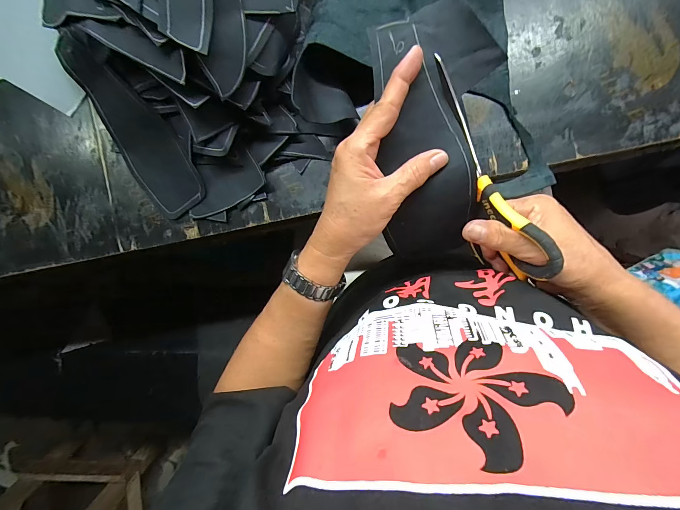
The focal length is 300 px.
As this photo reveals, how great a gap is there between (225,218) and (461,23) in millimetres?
273

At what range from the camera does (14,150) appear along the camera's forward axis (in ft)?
1.12

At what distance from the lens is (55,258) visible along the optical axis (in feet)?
1.18

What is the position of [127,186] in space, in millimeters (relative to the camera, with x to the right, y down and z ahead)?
(-237, -76, 340)

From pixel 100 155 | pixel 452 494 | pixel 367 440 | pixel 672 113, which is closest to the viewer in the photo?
pixel 452 494

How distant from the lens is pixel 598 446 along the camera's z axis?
0.14m

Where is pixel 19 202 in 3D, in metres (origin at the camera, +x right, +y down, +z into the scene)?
(-0.369, -0.060, 0.351)

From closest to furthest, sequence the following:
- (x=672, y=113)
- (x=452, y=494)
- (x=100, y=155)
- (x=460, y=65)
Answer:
1. (x=452, y=494)
2. (x=460, y=65)
3. (x=672, y=113)
4. (x=100, y=155)

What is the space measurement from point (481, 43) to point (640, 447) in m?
0.26

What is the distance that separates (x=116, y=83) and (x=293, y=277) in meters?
0.26

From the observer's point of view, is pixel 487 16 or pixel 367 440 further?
pixel 487 16

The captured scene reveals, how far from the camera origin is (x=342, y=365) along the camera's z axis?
206mm

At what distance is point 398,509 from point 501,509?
0.138 ft

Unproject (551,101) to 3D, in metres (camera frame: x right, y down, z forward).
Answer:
(0.204, -0.148, 0.293)

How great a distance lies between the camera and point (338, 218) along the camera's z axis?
0.24 meters

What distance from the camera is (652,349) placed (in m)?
0.24

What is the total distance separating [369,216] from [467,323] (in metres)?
0.10

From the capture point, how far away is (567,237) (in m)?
0.23

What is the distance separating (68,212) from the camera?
351mm

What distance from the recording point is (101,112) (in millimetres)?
318

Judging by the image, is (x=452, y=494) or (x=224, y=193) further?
(x=224, y=193)
